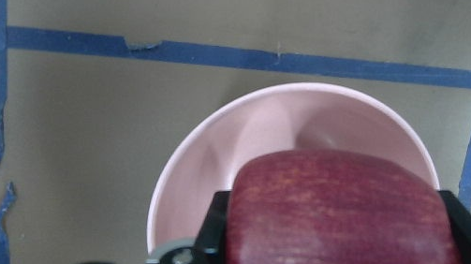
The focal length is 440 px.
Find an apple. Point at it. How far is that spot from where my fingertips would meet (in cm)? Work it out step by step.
Where the fingertips would meet: pixel (333, 213), depth ≈ 15.9 cm
Apple: pixel (341, 246), depth ≈ 11.3 cm
Forward = object depth - fingertip depth = 11.3 - 15.9 = -4.6 cm
Right of the fingertips ≈ -0.1 cm
Down from the fingertips ≈ -0.2 cm
Straight-line distance = √(forward² + right² + down²) = √((-4.6)² + (-0.1)² + (-0.2)²) = 4.6 cm
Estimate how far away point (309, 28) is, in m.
0.216
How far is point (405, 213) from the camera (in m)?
0.122
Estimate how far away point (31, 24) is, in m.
0.193
